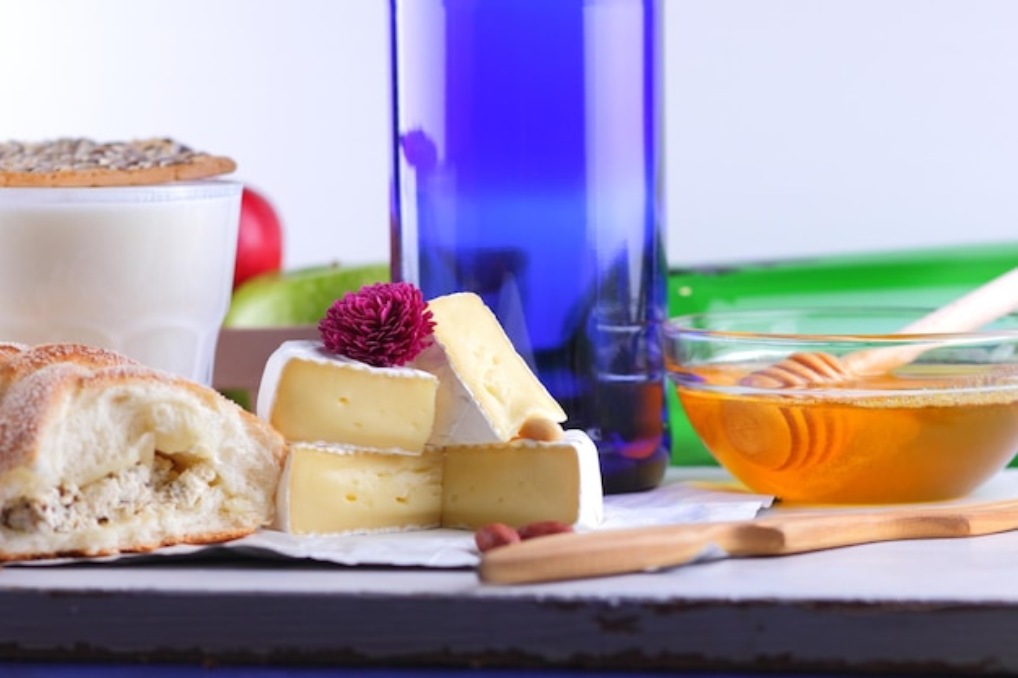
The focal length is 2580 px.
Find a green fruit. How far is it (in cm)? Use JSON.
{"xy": [298, 295], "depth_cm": 91.8}
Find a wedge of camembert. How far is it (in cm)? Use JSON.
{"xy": [345, 400], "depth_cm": 64.0}
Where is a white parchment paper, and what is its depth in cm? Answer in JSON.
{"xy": [461, 543], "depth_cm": 63.0}
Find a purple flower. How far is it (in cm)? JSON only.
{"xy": [379, 324], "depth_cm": 64.4}
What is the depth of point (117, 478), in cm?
62.1
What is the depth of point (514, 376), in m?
0.66
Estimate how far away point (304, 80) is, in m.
1.28
